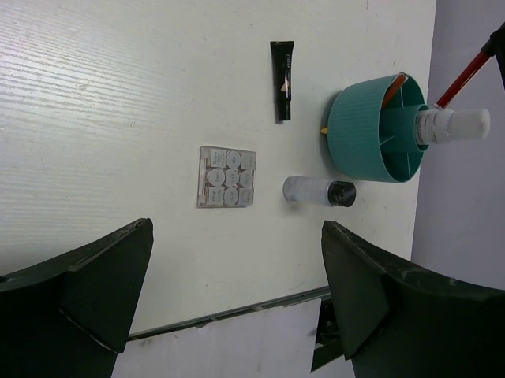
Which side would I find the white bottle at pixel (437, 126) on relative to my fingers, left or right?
right
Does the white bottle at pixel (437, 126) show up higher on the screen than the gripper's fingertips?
yes
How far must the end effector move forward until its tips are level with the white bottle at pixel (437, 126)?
0.219 metres
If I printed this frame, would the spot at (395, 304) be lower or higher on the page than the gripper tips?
lower
